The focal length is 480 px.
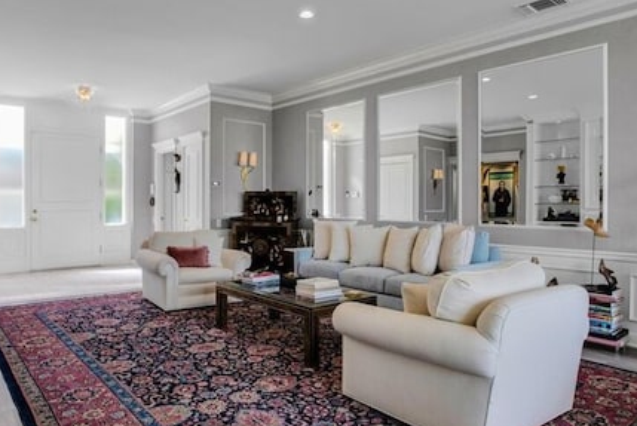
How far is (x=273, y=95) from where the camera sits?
7576mm

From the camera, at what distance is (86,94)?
22.0 feet

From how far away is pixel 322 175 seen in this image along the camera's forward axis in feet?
23.0

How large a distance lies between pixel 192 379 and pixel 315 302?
0.99 m

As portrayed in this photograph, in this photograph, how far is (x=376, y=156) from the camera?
6.17m

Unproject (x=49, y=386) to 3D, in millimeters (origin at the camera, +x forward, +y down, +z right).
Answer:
(2841, 1073, -1662)

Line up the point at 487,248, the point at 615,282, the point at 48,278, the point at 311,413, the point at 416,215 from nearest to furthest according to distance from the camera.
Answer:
the point at 311,413, the point at 615,282, the point at 487,248, the point at 416,215, the point at 48,278

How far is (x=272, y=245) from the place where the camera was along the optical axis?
6.84m

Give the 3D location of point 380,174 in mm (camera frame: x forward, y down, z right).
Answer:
(6119, -485, 771)

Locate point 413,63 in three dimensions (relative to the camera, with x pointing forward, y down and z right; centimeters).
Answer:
(564, -173, 108)

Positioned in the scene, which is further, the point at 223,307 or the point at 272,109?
the point at 272,109

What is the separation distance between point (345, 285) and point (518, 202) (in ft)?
6.23

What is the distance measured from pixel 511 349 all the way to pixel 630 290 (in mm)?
2547

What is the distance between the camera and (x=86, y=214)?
8257mm

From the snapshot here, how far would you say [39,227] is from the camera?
7.74 meters

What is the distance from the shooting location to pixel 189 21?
452 centimetres

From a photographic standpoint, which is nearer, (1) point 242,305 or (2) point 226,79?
(1) point 242,305

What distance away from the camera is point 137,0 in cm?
402

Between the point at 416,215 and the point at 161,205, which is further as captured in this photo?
the point at 161,205

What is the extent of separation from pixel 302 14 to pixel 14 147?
5792 mm

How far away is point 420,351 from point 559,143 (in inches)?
128

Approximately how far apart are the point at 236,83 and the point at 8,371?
16.0ft

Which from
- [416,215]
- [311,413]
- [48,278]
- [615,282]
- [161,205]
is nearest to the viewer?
[311,413]
